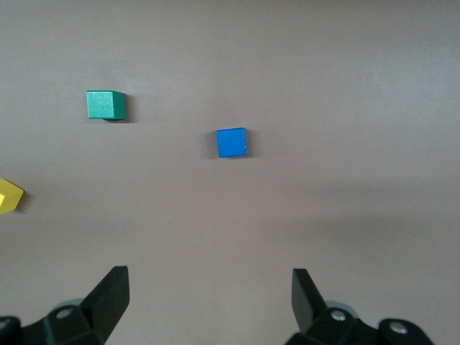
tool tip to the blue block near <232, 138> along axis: 34.7 cm.
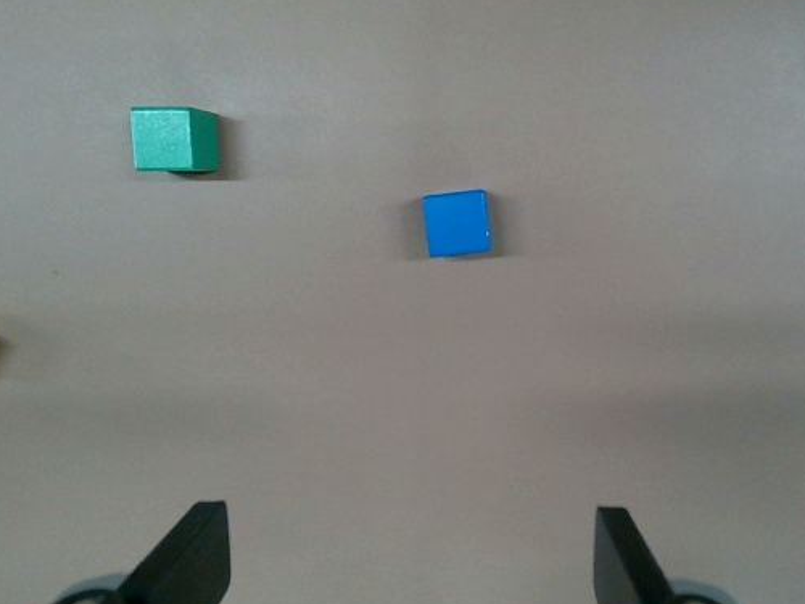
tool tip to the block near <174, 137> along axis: 35.3 cm.
